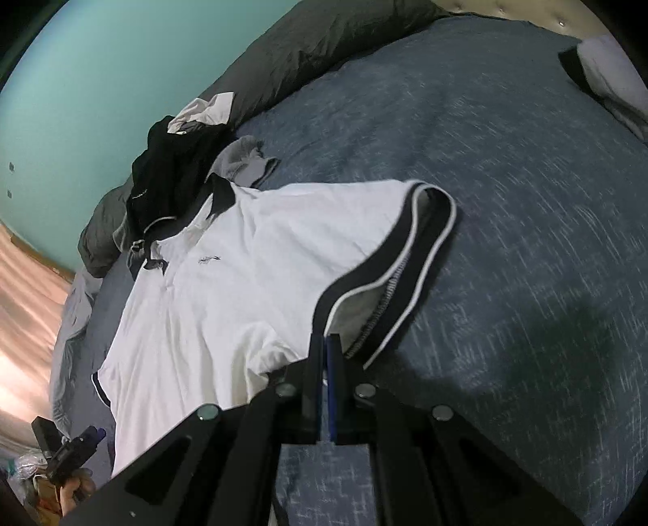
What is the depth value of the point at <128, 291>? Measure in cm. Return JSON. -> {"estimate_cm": 50.5}
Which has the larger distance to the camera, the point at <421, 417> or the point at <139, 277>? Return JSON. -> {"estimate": "point at <139, 277>"}
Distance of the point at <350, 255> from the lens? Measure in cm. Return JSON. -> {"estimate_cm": 16.7}
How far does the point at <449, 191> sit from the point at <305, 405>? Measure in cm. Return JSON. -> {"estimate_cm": 16.8}
